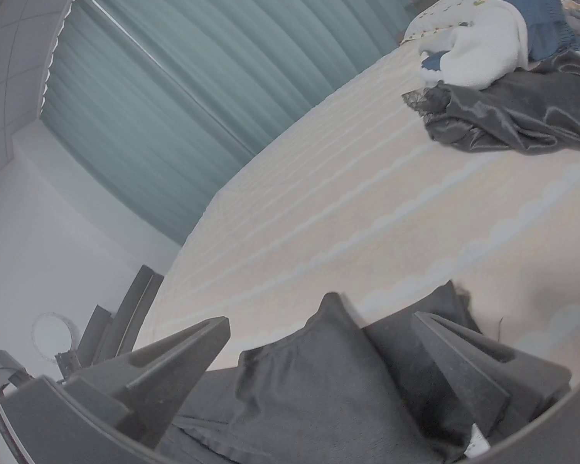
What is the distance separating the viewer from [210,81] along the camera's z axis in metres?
1.200

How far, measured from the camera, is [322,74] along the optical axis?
1.096 metres

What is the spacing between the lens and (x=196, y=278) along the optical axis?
572 mm

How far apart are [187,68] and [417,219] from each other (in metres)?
1.769

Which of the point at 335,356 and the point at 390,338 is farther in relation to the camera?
the point at 335,356

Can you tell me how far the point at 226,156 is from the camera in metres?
1.601

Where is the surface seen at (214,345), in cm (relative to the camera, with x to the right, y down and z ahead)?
(-3.5, 5.1, 8.3)

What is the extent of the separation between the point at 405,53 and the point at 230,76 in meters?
1.154

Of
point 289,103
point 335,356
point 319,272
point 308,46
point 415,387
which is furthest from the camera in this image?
point 289,103

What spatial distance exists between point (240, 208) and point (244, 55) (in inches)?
46.40

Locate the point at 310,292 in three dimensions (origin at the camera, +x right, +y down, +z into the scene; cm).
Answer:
(2.1, 6.5, 21.1)

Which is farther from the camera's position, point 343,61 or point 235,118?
point 235,118

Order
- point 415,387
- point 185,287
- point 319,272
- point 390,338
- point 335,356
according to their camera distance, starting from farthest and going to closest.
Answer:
point 185,287 > point 319,272 > point 335,356 > point 390,338 > point 415,387

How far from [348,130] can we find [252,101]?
118.8cm

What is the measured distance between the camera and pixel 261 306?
0.260 m

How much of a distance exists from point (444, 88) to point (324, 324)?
278 millimetres

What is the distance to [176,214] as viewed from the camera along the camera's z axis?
213.3 cm

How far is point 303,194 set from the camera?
37.1 cm

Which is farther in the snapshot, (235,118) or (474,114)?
(235,118)

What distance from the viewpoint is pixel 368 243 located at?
192 millimetres

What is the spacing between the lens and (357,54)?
0.970 metres

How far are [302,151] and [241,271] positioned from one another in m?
0.399

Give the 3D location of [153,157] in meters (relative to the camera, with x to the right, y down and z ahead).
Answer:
(-1.331, -0.685, 1.671)
